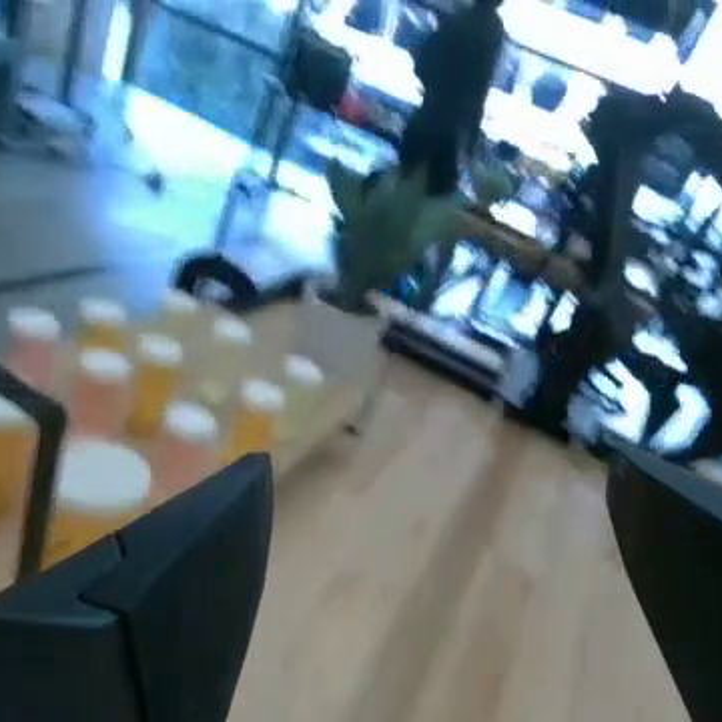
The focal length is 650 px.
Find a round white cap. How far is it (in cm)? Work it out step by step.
Location: (189, 422)
Edge pixels: (165, 422), (215, 422)
Span in the image = 215 − 165 = 50 px
Actual span ≈ 2.6 cm
Depth = focal length × actual span ÷ span in the image = 650 × 2.6 ÷ 50 = 33.8 cm
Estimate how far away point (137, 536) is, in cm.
7.4
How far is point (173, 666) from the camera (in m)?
0.07
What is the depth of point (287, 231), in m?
3.26
